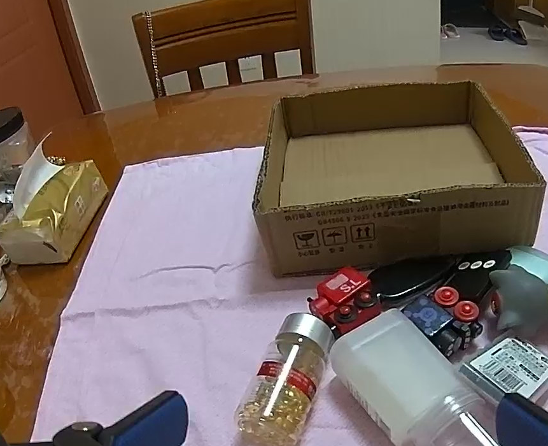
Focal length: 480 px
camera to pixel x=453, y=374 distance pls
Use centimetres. About 27.9 cm from the camera.
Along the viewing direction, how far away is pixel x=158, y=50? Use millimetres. Roughly 975 mm from the viewpoint.
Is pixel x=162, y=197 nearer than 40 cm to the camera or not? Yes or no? no
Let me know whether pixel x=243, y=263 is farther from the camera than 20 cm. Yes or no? yes
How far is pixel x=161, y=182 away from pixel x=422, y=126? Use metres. 0.341 m or so.
